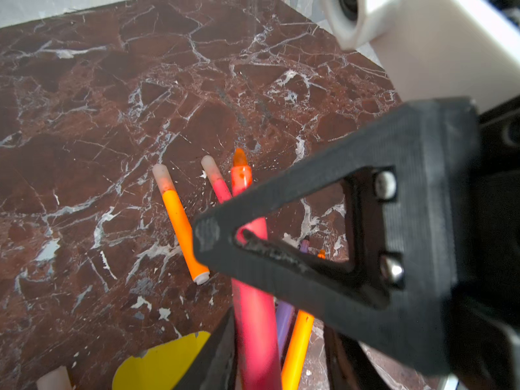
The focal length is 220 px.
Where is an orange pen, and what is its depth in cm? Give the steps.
Position in the image: (184, 228)
Edge pixels: (155, 165), (204, 282)
Apparent size = sqrt((204 - 155)**2 + (282 - 165)**2) = 127 px
Actual size ~ 13.6 cm
Distance = focal length * actual size / apparent size = 220 * 13.6 / 127 = 23.6 cm
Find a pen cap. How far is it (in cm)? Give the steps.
Position in the image: (161, 172)
Edge pixels: (157, 163), (167, 190)
Apparent size = sqrt((167 - 157)**2 + (190 - 163)**2) = 29 px
Actual size ~ 3.4 cm
Distance = focal length * actual size / apparent size = 220 * 3.4 / 29 = 25.8 cm
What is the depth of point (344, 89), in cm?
39.0
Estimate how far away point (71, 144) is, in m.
0.26
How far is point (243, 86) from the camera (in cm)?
35.4
